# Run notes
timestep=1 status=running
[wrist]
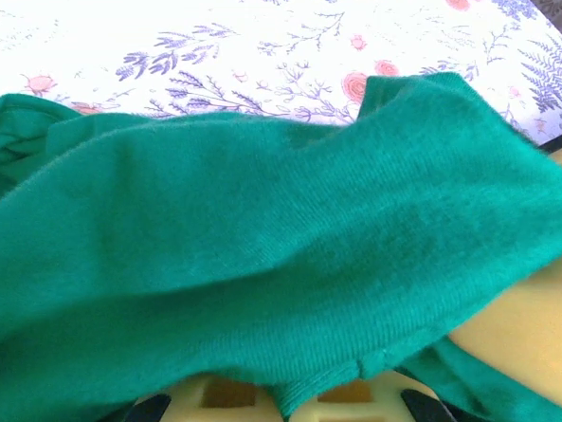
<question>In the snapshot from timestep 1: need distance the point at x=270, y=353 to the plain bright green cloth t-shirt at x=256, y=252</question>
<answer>~1.7 cm</answer>
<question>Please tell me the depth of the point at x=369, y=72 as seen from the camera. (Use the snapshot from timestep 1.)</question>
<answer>~33.2 cm</answer>
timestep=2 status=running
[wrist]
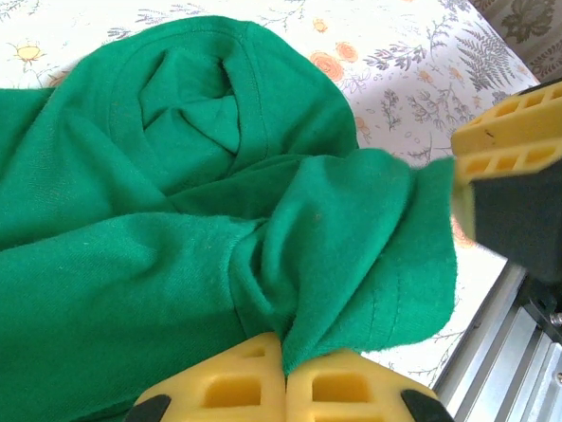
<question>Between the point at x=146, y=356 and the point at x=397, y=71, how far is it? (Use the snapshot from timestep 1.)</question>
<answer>~34.7 cm</answer>
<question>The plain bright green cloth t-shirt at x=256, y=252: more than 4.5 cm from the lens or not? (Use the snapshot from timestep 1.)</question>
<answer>yes</answer>
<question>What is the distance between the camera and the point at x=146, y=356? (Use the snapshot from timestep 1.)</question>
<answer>~6.6 cm</answer>
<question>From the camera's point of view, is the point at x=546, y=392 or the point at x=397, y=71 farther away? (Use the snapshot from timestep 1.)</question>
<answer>the point at x=397, y=71</answer>
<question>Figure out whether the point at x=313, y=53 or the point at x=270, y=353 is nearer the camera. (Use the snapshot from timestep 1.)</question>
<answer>the point at x=270, y=353</answer>
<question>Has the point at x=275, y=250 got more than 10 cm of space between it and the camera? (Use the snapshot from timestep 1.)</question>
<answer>no</answer>
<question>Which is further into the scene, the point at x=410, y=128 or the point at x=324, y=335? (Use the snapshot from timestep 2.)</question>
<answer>the point at x=410, y=128</answer>
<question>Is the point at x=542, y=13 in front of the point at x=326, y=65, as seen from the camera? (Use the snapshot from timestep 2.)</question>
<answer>no</answer>
